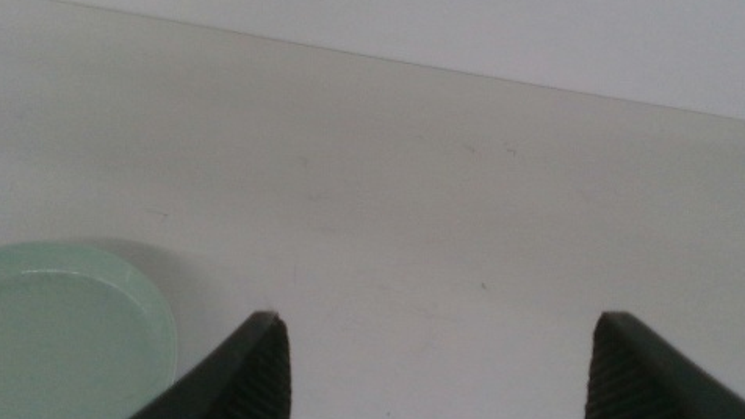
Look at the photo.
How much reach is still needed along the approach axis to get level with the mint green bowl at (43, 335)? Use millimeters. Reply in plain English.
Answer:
Approx. 274mm.
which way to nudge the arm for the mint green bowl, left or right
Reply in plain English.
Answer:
Pretty sure it's left.
